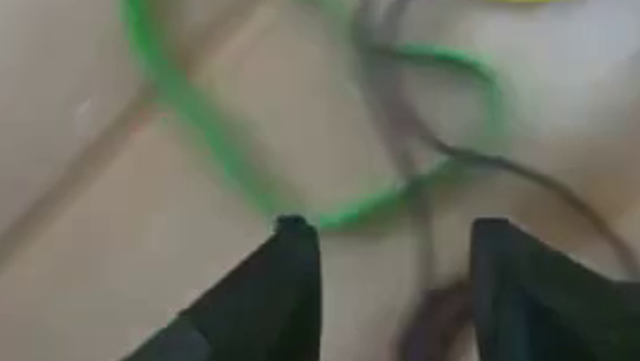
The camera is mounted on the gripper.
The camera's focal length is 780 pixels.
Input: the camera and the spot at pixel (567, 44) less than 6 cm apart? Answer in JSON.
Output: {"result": false}
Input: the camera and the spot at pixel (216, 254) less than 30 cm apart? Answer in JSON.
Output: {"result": true}
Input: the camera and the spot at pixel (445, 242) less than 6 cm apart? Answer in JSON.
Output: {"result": false}
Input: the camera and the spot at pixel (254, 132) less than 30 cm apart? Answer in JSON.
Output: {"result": true}
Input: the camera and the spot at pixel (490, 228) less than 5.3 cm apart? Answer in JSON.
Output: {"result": false}
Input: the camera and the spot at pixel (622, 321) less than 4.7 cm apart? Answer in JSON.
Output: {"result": false}
